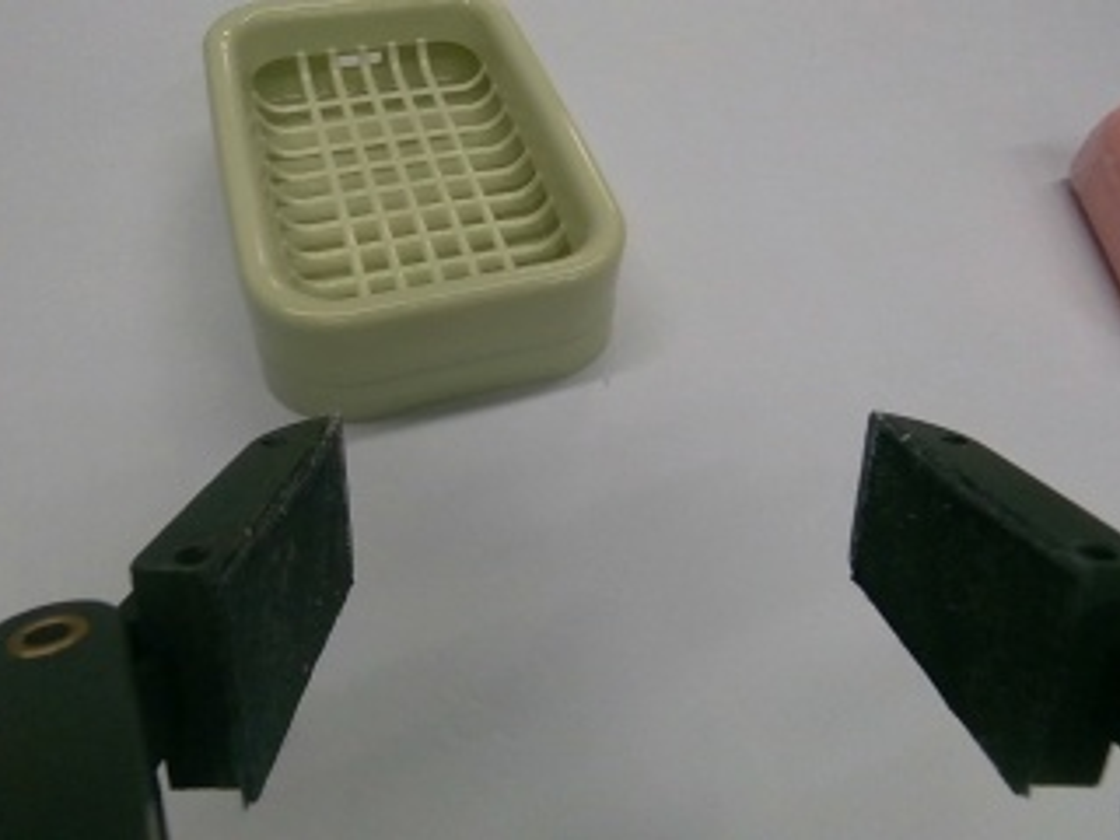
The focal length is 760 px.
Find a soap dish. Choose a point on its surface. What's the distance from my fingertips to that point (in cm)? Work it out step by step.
Where the fingertips would meet: pixel (590, 470), depth ≈ 11.4 cm
Soap dish: pixel (428, 222), depth ≈ 19.4 cm
Ahead = object depth − fingertip depth = 19.4 − 11.4 = 8.0 cm
Right of the fingertips ≈ -3.4 cm
Down from the fingertips ≈ -5.8 cm
Distance = √(ahead² + right² + down²) = √(8.0² + (-3.4)² + (-5.8)²) = 10.4 cm
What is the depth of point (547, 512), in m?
0.165
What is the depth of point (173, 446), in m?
0.168
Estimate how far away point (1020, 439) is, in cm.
18.5
